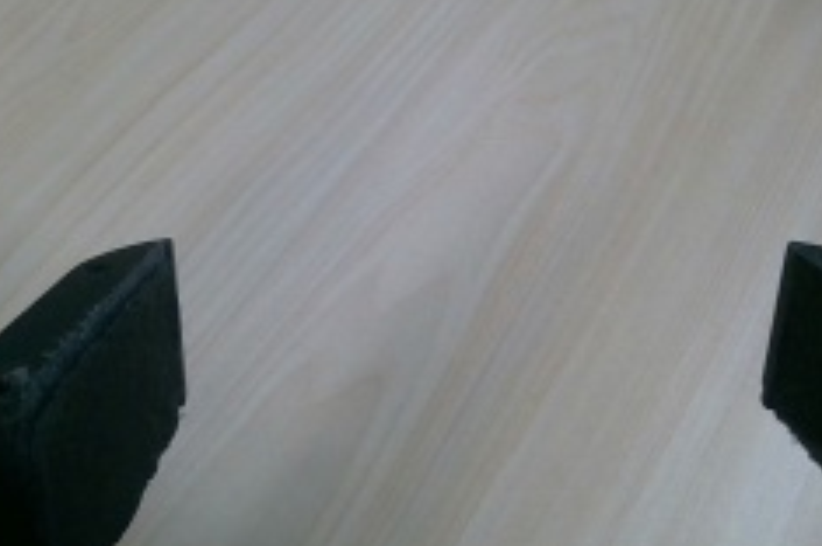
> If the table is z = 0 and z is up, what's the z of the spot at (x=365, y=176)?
Its height is 0.0 inches.
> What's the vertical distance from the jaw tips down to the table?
The tips are 5.5 inches up.
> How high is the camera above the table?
The camera is at 9.7 inches.
